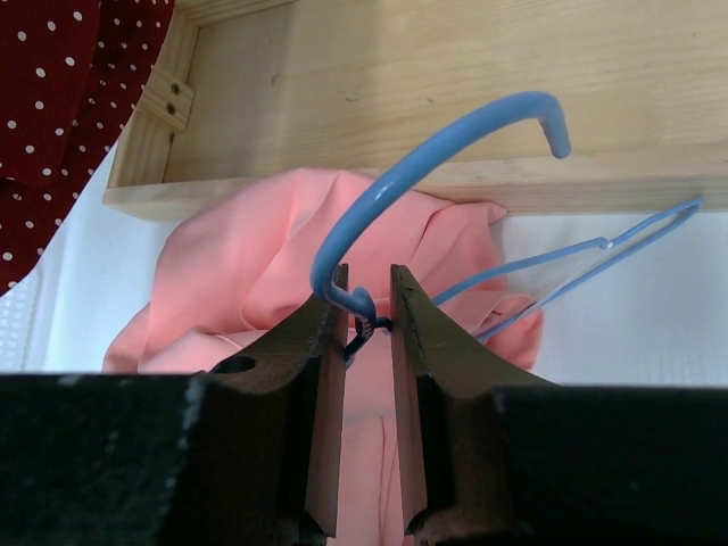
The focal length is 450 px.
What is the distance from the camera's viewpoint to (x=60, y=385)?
1.51 inches

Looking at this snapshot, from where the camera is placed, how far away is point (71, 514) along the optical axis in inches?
1.43

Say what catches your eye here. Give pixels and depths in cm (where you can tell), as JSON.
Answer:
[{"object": "skirt", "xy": [251, 243], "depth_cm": 28.3}, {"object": "light-blue hanger", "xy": [454, 134]}]

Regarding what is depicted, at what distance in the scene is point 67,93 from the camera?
0.172 metres

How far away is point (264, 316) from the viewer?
286 millimetres

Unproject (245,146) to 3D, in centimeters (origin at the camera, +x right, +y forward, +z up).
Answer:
(-11.1, 41.5, 9.4)

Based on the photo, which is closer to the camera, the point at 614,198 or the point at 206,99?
the point at 614,198

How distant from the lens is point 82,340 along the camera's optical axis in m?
0.473

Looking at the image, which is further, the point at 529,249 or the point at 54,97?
the point at 529,249

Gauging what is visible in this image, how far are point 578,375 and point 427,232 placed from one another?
0.131m

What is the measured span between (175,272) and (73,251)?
36.0 cm

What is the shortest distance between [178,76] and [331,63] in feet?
0.562

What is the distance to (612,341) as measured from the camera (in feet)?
0.872

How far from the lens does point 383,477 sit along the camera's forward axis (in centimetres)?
27.0

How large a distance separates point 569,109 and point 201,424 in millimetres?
322

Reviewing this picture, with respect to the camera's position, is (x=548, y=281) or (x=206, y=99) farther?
(x=206, y=99)

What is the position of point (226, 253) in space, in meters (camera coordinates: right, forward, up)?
(-0.087, 0.279, -0.004)

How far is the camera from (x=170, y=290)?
0.899ft
